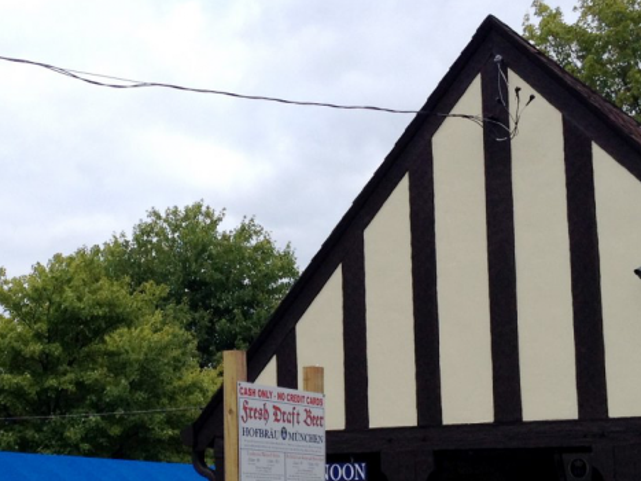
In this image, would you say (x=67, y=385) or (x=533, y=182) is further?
(x=67, y=385)

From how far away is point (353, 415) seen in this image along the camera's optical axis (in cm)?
1125

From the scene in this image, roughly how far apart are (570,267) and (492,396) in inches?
46.9

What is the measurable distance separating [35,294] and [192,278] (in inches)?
670

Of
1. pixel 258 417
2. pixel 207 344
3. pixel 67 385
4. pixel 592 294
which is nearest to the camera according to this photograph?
pixel 258 417

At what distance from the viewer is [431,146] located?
1147cm

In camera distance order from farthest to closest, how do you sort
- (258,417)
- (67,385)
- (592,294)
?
(67,385) > (592,294) > (258,417)

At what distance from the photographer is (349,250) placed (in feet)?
38.0

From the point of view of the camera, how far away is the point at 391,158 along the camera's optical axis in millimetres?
11542

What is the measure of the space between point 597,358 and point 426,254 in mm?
1700

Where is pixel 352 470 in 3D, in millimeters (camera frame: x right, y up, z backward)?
(275, -2025, -11749)

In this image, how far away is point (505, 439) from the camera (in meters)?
10.6

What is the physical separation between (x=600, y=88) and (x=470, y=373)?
23187 millimetres

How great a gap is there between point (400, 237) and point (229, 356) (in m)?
4.69

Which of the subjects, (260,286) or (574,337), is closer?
(574,337)

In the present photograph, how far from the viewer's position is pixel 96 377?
3323cm

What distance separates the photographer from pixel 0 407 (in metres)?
33.4

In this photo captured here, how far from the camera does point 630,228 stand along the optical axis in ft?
34.4

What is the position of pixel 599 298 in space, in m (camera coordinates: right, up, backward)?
(2.13, -0.45, -10.49)

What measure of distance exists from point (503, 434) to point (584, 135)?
245cm

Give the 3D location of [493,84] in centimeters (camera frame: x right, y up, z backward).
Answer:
(143, 130, -1131)

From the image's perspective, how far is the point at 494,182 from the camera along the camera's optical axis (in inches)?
438
